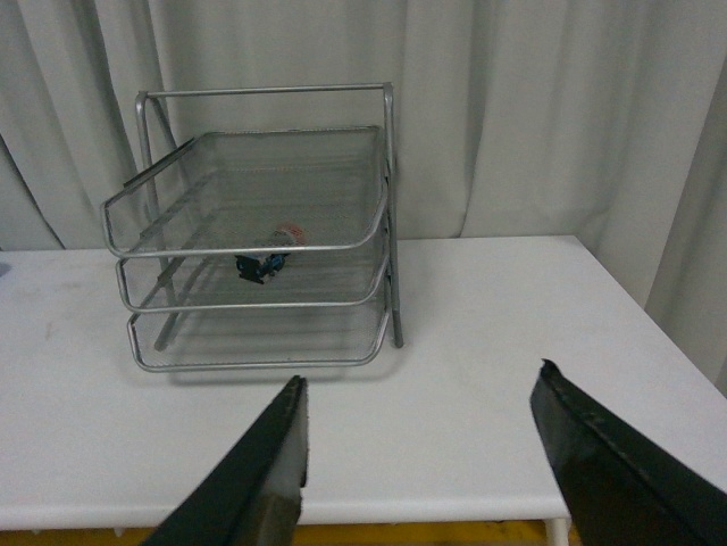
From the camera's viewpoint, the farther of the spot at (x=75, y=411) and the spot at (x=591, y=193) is the spot at (x=591, y=193).
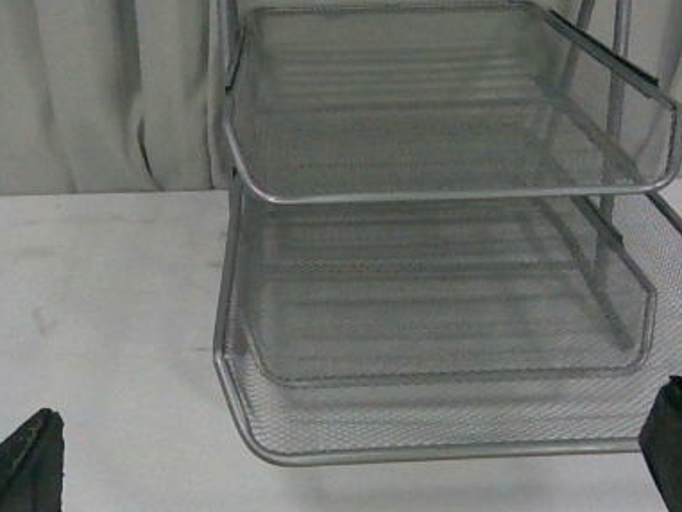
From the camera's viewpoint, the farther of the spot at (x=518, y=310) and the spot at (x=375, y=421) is the spot at (x=518, y=310).
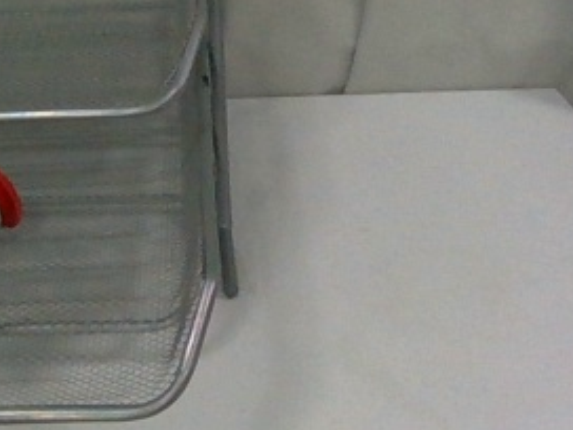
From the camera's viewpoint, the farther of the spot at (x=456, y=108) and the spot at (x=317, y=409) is the spot at (x=456, y=108).
